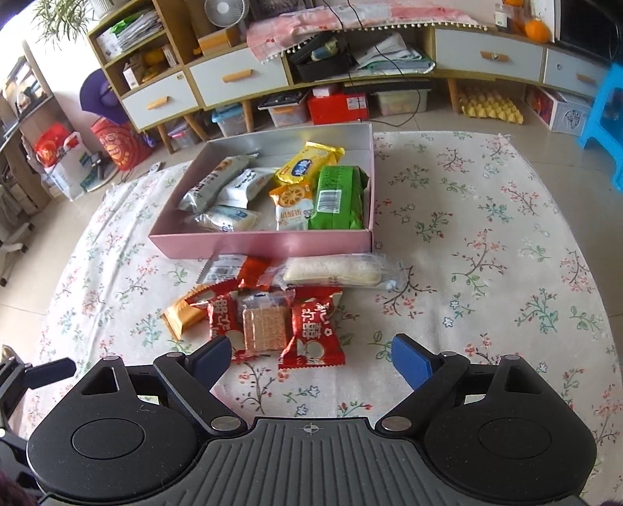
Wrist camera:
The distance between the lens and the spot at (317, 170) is 13.4 in.
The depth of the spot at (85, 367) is 10.5 in.
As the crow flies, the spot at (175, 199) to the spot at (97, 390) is 12.7 in.
